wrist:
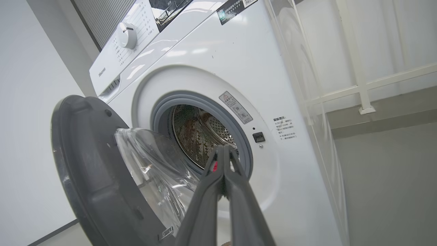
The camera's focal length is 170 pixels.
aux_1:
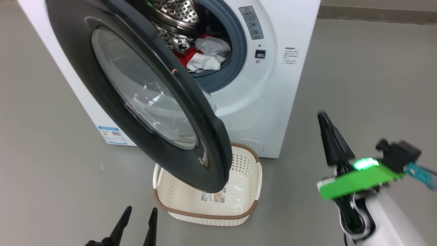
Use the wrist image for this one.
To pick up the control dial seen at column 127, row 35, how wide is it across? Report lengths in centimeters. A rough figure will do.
4 cm
